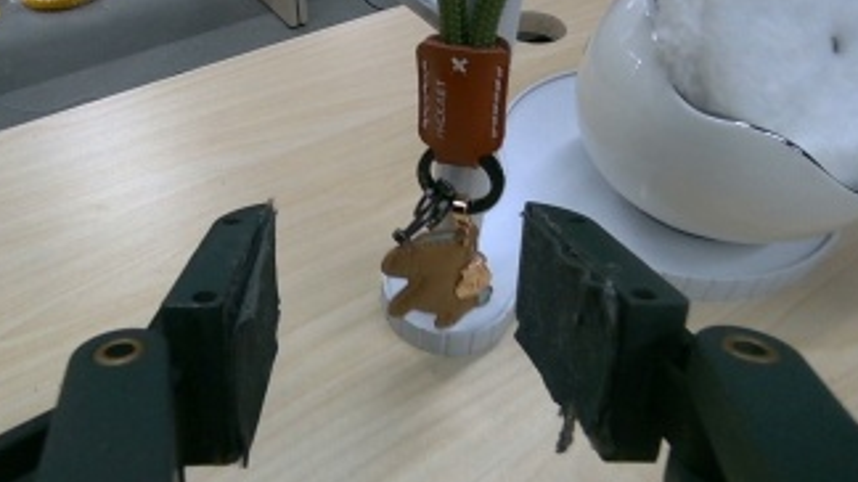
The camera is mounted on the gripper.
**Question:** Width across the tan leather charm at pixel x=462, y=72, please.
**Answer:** For the tan leather charm at pixel x=462, y=72, the width is 1.0 inches.

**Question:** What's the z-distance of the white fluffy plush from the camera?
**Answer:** The z-distance from the camera to the white fluffy plush is 7.9 inches.

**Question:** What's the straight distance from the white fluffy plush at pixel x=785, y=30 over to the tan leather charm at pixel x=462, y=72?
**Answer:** The white fluffy plush at pixel x=785, y=30 and the tan leather charm at pixel x=462, y=72 sit about 5.2 inches from each other.

